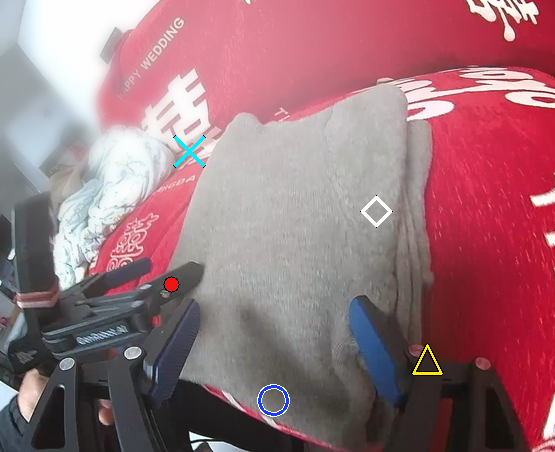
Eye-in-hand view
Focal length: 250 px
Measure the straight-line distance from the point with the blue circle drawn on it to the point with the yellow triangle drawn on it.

~8.2 cm

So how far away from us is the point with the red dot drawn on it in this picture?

~15.3 cm

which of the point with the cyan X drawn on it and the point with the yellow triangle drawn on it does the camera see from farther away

the point with the cyan X drawn on it

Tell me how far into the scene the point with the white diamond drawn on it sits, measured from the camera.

~13.5 cm

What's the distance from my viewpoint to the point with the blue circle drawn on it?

~10.6 cm

